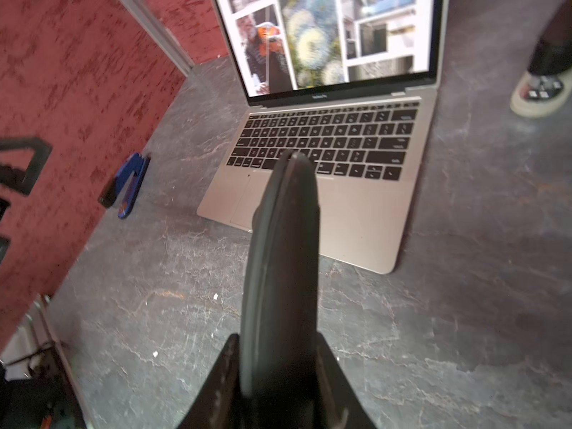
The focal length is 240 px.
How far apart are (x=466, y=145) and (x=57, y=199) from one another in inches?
32.46

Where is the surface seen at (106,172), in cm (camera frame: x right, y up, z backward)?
(-50.6, 11.1, -64.6)

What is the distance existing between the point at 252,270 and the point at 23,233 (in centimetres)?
77.2

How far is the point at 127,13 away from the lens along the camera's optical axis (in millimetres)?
614

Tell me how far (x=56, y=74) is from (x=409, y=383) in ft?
2.748

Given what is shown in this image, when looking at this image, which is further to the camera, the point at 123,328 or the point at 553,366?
the point at 123,328

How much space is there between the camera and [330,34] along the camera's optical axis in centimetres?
30.7

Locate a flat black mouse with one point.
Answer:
(283, 229)

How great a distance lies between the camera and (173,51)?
0.710m

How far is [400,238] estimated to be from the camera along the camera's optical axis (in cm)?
23.4

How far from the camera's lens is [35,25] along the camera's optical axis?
0.489m

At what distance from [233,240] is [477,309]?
27.2 centimetres

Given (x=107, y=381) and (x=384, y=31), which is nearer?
(x=384, y=31)

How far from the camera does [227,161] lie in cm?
41.6

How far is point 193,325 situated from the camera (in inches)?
12.48

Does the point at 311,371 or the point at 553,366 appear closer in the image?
the point at 311,371

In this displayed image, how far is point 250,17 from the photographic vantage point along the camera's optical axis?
0.344 m

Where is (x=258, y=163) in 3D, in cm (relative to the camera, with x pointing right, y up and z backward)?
(-4.5, 7.5, -37.5)
